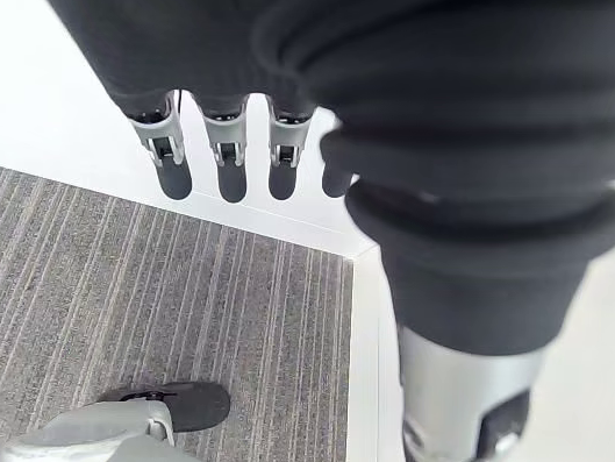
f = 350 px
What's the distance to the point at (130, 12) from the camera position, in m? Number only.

0.061

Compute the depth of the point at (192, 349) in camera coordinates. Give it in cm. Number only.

56.2

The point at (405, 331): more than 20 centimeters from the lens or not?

no

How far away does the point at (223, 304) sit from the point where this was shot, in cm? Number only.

60.7

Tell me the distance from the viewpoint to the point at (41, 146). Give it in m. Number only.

0.510

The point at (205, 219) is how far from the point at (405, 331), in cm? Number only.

62.3

